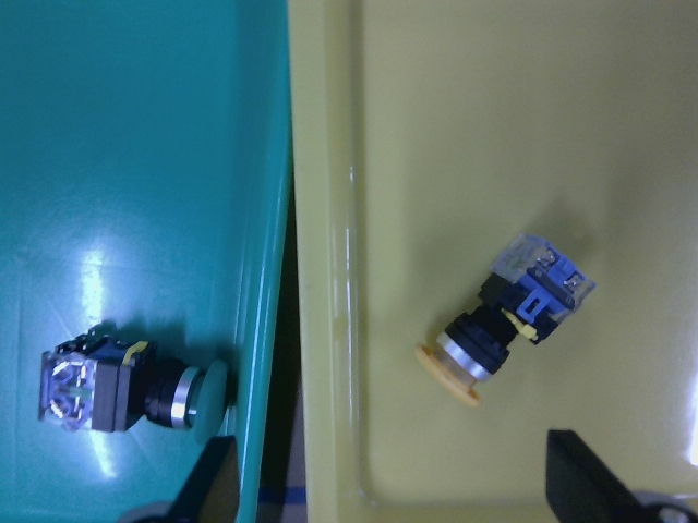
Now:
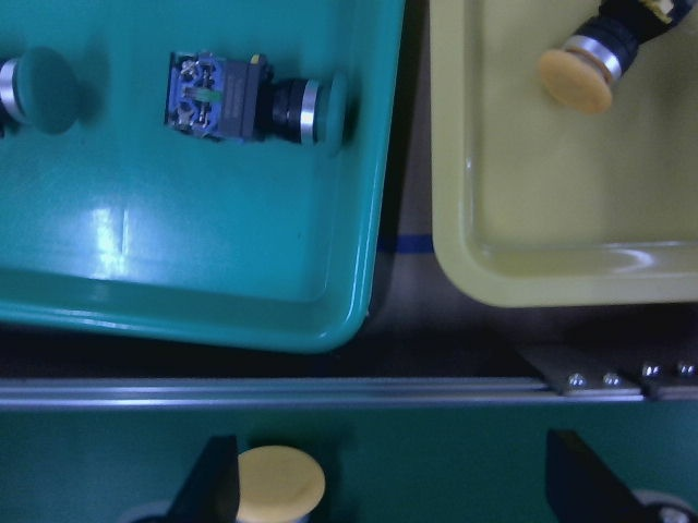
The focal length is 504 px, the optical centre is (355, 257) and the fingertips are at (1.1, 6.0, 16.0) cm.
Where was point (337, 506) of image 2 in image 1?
out of view
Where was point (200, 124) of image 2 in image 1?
[74, 418]
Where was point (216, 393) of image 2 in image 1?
out of view
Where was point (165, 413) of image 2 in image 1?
out of view
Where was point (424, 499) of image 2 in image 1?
out of view
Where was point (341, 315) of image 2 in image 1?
out of view
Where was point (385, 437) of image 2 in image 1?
out of view
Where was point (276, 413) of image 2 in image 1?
out of view
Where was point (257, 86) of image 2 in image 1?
[129, 385]
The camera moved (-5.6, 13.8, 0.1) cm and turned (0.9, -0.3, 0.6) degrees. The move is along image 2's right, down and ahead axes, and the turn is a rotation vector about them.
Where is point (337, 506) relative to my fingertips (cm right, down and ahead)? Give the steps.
In image 1: out of view, so can't triangulate
Depth: about 20.3 cm
Right of the camera = (x - centre x) * depth / focal length = (337 - 355) * 20.3 / 504 = -0.7 cm
Down from the camera = (y - centre y) * depth / focal length = (506 - 257) * 20.3 / 504 = 10.0 cm
From the fingertips = (right, down, depth) - fingertips = (-0.7, 10.0, 20.3) - (1.1, 6.0, 16.0) = (-1.8, 4.0, 4.3) cm
If I closed now, would that point be between the fingertips? no
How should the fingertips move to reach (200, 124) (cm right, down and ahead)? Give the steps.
In image 1: (74, 418)
Lens distortion: small
Without the rotation = (74, 418) rotated by (-0.9, 0.3, -0.6) degrees = (78, 429)
Parallax in y = 429 - 124 = 305 px
Pixels from centre = 429 - 257 = 172 px
Depth = (focal length * move down - pixels from centre * move ahead) / parallax = (504 * 13.8 - 172 * 0.1) / 305 = (6955.2 - 17.2) / 305 = 6938 / 305 = 22.7 cm
Right of the camera = (x - centre x) * depth / focal length = (200 - 355) * 22.7 / 504 = -7.0 cm
Down from the camera = (y - centre y) * depth / focal length = (124 - 257) * 22.7 / 504 = -6.0 cm
From the fingertips = (right, down, depth) - fingertips = (-7.0, -6.0, 22.7) - (1.1, 6.0, 16.0) = (-8.1, -12.0, 6.7) cm
If I closed now, would that point be between the fingertips? no
